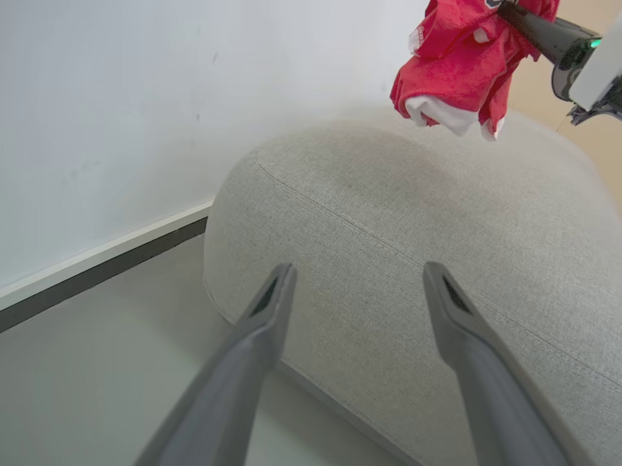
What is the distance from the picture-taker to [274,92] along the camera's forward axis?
0.685 metres

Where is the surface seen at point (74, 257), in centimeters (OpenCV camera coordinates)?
(-35.6, 3.8, 51.8)

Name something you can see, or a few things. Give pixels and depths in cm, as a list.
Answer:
- seat (455, 259): 28.8 cm

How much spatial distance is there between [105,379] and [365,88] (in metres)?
0.955

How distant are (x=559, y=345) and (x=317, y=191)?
268 mm

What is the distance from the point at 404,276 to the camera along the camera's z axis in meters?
0.289

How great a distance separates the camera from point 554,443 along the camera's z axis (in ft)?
0.144

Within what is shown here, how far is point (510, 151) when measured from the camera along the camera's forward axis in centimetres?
50.8

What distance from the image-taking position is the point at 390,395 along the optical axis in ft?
1.054

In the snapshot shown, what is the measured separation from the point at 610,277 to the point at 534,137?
43.7 cm

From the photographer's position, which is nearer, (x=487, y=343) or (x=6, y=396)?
(x=487, y=343)

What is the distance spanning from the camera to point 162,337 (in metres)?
0.521

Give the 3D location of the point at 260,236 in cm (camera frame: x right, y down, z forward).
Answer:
(-5.4, 0.4, 35.2)

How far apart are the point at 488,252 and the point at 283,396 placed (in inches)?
14.26

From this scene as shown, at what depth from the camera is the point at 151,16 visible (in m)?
0.429

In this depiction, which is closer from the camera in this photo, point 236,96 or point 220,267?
point 220,267

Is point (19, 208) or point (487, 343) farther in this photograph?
point (19, 208)

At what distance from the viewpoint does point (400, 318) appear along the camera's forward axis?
0.947 ft
